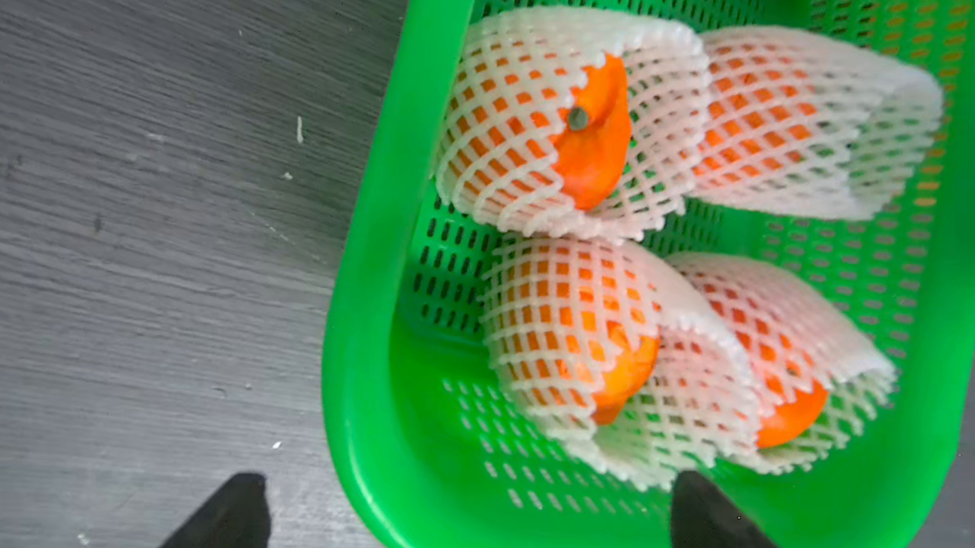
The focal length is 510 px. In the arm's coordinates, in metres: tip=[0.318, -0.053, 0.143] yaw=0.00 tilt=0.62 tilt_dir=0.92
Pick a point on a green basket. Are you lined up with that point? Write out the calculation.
Green basket: at (500, 516)
Going straight down, the gripper lands at: (405, 439)
Offset right in the image ≈ 0.030 m
Offset up in the image ≈ -0.028 m
Image right, in the arm's axes = (cos(yaw), sin(yaw)) = (cos(0.00), sin(0.00)) = (1.000, 0.000)
Image up, in the arm's axes = (-sin(yaw), cos(yaw)) = (0.000, 1.000)
Move = offset right * image right + offset up * image up = 0.030 * (1.000, 0.000) + (-0.028) * (0.000, 1.000) = (0.030, -0.028) m
Goal = tip + move = (0.318, -0.053) + (0.030, -0.028) = (0.348, -0.081) m
Length of the move = sqrt(0.030^2 + (-0.028)^2) = 0.041 m
Lined up (within 0.02 m)? 0.041 >= 0.02, so no
